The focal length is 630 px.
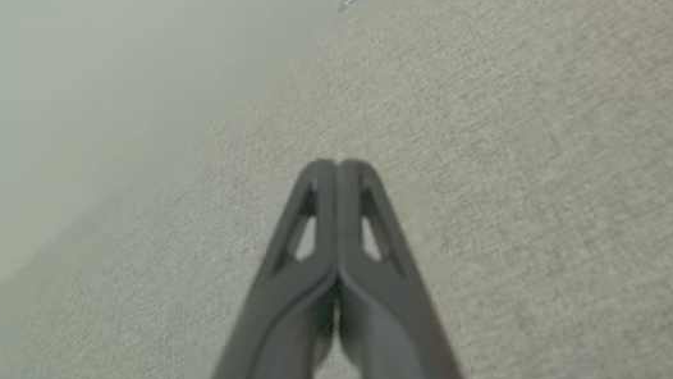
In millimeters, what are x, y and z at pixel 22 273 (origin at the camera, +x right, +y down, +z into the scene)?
(-287, 75, 576)

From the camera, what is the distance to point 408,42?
12.46 inches

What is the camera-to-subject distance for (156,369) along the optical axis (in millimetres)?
300

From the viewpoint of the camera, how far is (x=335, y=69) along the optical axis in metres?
0.358

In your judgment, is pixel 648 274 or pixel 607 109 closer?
pixel 648 274

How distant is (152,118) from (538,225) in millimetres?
718

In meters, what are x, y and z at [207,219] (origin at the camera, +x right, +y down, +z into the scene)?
(-0.073, 0.016, 0.354)

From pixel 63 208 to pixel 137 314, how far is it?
691 millimetres

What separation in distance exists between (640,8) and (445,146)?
8.7 cm

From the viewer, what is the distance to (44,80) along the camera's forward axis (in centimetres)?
79.5

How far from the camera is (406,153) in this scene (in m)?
0.263

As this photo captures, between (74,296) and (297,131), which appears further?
(74,296)

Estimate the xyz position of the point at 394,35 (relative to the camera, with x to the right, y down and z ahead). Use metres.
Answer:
(0.031, -0.084, 0.333)

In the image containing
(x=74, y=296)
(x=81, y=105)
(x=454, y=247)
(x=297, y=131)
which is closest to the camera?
(x=454, y=247)

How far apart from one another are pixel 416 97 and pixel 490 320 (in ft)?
0.397

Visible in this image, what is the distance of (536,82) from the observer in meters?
0.233

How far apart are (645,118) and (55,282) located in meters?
0.430

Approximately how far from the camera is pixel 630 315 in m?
0.165

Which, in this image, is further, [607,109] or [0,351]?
[0,351]

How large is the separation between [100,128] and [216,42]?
221 mm

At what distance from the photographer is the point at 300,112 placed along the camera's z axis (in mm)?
357

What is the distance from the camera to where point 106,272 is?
1.354ft

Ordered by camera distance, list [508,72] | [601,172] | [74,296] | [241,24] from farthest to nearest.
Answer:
[241,24]
[74,296]
[508,72]
[601,172]
